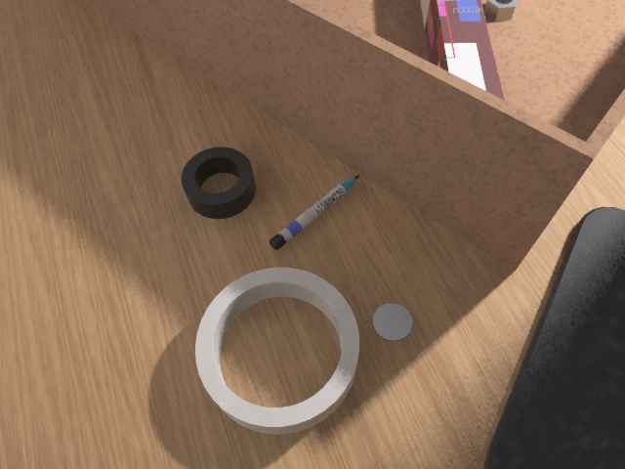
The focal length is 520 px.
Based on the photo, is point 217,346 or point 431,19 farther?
point 431,19

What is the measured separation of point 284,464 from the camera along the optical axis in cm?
29.4

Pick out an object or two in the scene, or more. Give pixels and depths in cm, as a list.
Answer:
- coin (392, 321): 33.2 cm
- pen (311, 214): 36.7 cm

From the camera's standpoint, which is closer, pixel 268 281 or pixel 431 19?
pixel 268 281

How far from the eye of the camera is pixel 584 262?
0.34 metres

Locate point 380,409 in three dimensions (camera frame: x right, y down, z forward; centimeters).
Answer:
(4.0, 10.3, 30.7)

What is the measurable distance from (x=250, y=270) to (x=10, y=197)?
0.20 metres

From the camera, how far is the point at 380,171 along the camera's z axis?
37.3 cm

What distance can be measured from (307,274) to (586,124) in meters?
0.26

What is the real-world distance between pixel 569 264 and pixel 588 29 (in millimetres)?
247

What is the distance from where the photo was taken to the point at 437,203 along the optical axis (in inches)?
13.98

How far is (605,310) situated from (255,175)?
0.833 ft

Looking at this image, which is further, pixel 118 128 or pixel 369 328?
pixel 118 128

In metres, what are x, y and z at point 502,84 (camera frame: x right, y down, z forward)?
(0.157, -0.124, 0.432)

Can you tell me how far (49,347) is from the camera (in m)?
0.33

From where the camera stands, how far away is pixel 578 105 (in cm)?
41.8

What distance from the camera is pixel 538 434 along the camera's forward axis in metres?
0.29

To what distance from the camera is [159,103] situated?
43.6 centimetres
